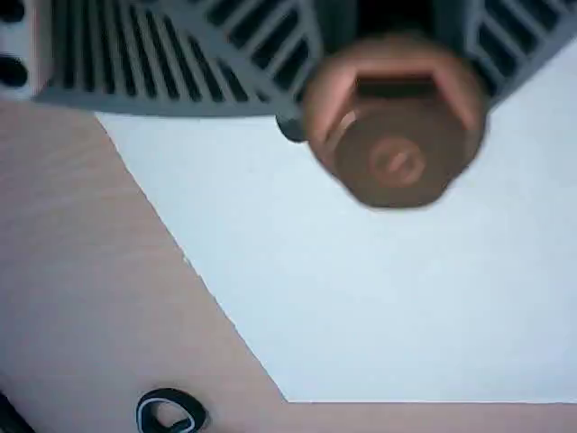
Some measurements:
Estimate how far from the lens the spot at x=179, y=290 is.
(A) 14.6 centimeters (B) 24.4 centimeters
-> B
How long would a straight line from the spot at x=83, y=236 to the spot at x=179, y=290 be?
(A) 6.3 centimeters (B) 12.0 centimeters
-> A
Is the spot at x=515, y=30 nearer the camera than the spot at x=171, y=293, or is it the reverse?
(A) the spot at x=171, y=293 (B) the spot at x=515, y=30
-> B
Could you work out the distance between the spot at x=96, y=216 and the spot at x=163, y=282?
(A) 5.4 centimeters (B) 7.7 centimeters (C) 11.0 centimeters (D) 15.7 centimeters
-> A
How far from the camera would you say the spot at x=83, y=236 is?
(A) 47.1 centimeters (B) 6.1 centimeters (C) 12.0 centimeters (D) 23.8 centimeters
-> D
